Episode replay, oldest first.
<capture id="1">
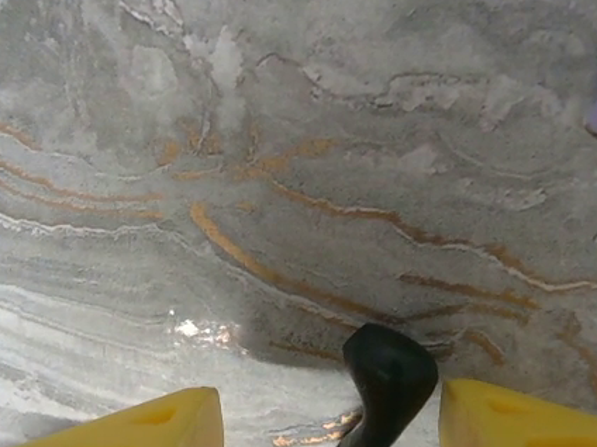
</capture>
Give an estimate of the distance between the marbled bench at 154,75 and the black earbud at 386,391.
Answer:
Approximately 6.7 cm.
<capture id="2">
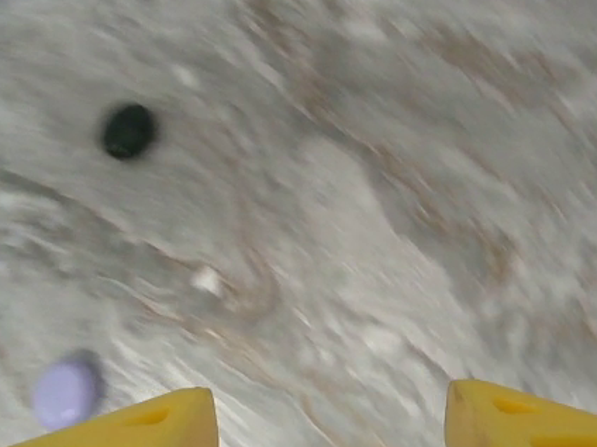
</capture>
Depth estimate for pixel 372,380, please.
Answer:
Approximately 33.7 cm.
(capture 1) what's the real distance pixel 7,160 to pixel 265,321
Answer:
Approximately 6.0 cm.
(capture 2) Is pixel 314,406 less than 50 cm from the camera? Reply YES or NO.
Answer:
YES.
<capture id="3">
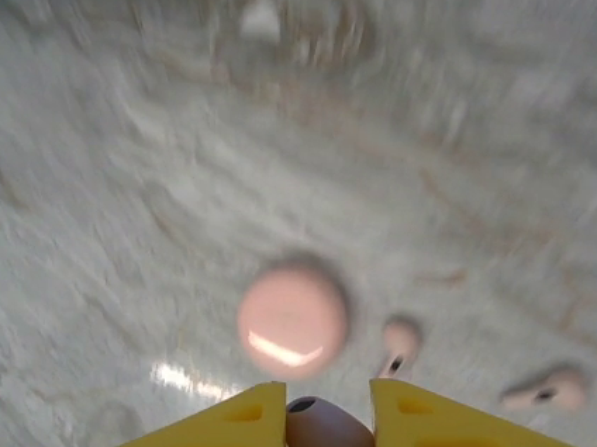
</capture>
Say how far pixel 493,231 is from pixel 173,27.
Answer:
Approximately 18.5 cm.
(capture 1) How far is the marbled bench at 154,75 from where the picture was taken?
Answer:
Approximately 9.6 cm.
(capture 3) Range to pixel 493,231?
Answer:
Approximately 23.0 cm.
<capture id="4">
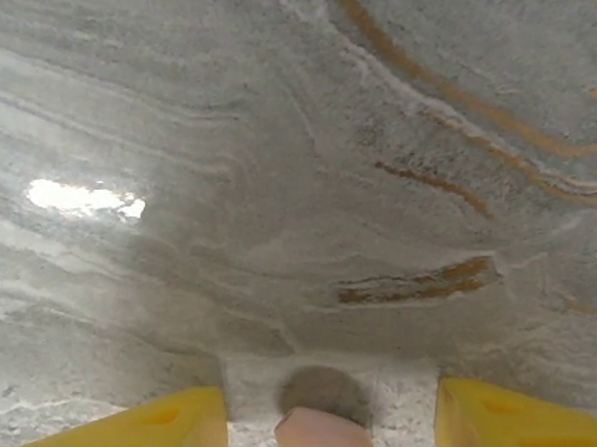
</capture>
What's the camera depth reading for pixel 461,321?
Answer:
Approximately 8.5 cm.
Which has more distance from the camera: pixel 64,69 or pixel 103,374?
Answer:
Pixel 103,374.
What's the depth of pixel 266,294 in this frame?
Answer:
Approximately 8.6 cm.
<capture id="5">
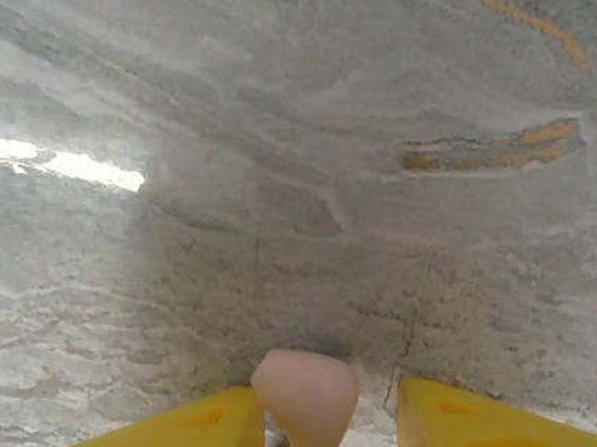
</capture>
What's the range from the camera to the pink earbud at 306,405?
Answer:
Approximately 8.6 cm.
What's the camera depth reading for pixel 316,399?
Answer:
Approximately 8.6 cm.
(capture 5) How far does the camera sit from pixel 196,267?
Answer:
Approximately 8.2 cm.
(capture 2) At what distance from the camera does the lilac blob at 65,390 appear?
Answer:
Approximately 39.4 cm.
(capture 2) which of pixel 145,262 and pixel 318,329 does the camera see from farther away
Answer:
Pixel 145,262.
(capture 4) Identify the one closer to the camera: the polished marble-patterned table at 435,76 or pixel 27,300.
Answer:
The polished marble-patterned table at 435,76.
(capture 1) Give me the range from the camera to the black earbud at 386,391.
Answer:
Approximately 9.3 cm.
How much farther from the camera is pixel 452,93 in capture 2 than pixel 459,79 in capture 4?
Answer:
30.2 cm.
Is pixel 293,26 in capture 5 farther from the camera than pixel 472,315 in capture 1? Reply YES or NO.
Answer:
NO.
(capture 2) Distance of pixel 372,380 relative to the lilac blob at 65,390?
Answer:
Approximately 21.6 cm.
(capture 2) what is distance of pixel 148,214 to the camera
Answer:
Approximately 43.5 cm.
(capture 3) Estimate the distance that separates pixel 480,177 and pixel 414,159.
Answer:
Approximately 2.9 cm.
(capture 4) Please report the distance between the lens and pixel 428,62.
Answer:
Approximately 6.8 cm.
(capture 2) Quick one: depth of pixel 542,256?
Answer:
Approximately 32.0 cm.
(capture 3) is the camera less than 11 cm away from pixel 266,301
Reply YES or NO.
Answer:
NO.
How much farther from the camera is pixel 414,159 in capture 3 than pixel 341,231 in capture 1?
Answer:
14.5 cm.
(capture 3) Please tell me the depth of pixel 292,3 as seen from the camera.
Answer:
Approximately 25.8 cm.
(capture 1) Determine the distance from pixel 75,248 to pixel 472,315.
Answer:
Approximately 7.7 cm.
